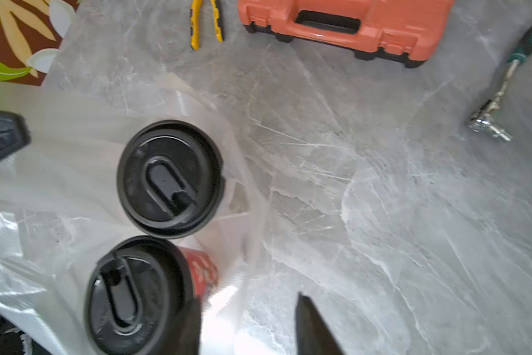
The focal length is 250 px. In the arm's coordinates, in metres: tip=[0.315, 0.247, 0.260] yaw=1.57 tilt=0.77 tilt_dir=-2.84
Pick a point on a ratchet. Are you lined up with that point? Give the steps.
Ratchet: pixel (521, 51)
Where the gripper would land if lowered straight down: (296, 264)
Offset right in the picture ≈ 0.265 m
Offset up in the picture ≈ 0.224 m
Picture right, in the arm's axes = (cos(yaw), sin(yaw)) = (cos(1.57), sin(1.57)) = (0.001, 1.000)
Picture up, in the arm's axes = (-sin(yaw), cos(yaw)) = (-1.000, 0.001)
Move = offset right * picture right + offset up * picture up = 0.265 * (0.001, 1.000) + 0.224 * (-1.000, 0.001) = (-0.224, 0.265) m
Target = tip + move = (0.315, 0.247) + (-0.224, 0.265) = (0.091, 0.512) m
Length of the move = sqrt((-0.224)^2 + 0.265^2) = 0.347 m
Lined up (within 0.02 m)? 0.347 >= 0.02, so no
